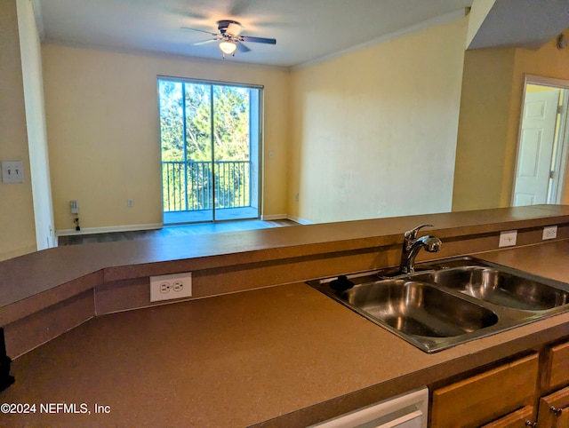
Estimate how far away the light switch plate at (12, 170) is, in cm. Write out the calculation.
Edge pixels: (12, 160), (12, 183)
Physical span ≈ 13.9 cm
Span in the image = 183 − 160 = 23 px
Focal length ≈ 380 px
Distance from the camera = focal length × physical span / span in the image = 380 × 13.9 / 23 = 229.7 cm
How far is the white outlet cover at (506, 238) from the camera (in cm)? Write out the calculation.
Edge pixels: (499, 239), (516, 239)
Physical span ≈ 9.5 cm
Span in the image = 516 − 499 = 17 px
Distance from the camera = focal length × physical span / span in the image = 380 × 9.5 / 17 = 212.4 cm
